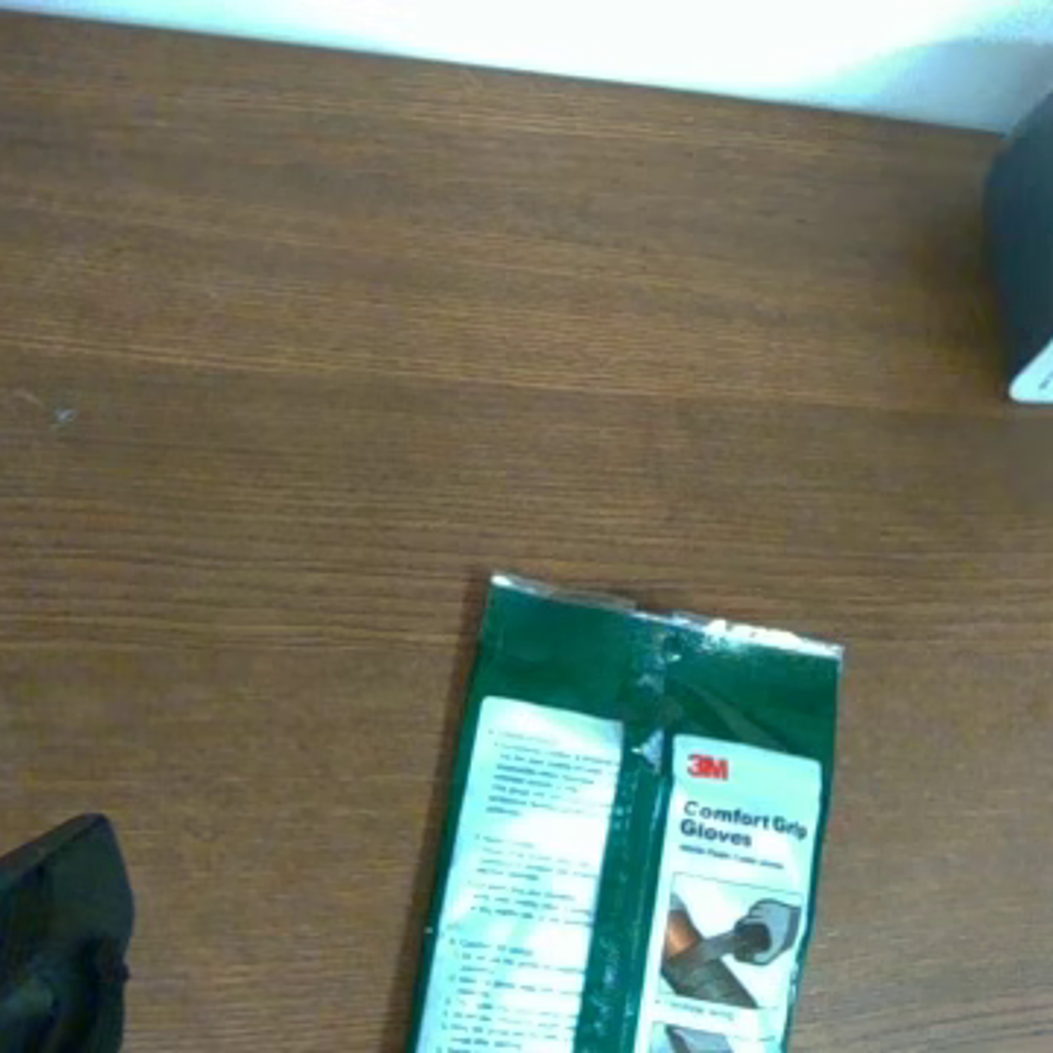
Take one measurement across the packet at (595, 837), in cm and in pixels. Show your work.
Physical size ≈ 13.5 cm
Edges: (449, 812), (815, 875)
Size in the image = √((815 − 449)² + (875 − 812)²) = 371 px
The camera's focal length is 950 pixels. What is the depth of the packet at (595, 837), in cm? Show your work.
Depth = focal length × physical size / size in the image = 950 × 13.5 / 371 = 34.6 cm
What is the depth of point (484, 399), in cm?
37.2
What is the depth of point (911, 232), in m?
0.43
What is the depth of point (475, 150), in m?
0.40
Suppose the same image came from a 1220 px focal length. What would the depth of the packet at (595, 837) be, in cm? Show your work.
Depth = focal length × physical size / size in the image = 1220 × 13.5 / 371 = 44.4 cm
